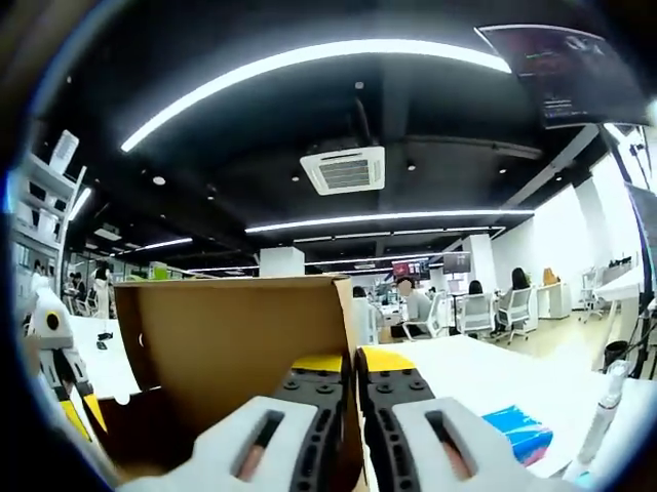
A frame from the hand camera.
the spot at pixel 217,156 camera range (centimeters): 218.0
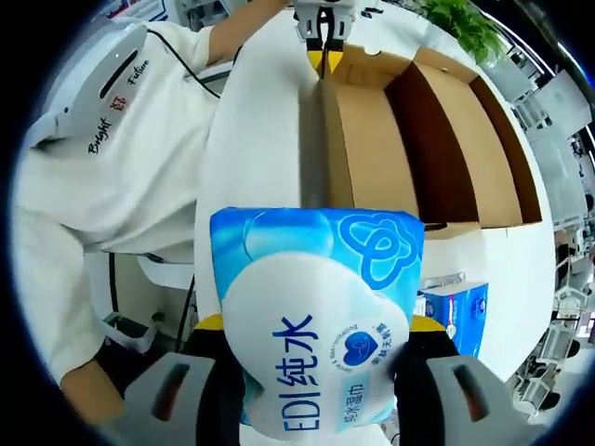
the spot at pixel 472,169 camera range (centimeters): 17.2
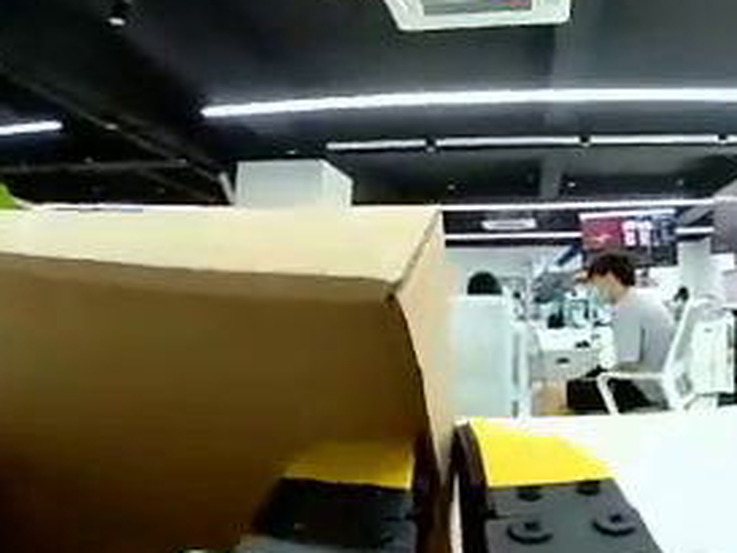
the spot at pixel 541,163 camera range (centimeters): 507.6
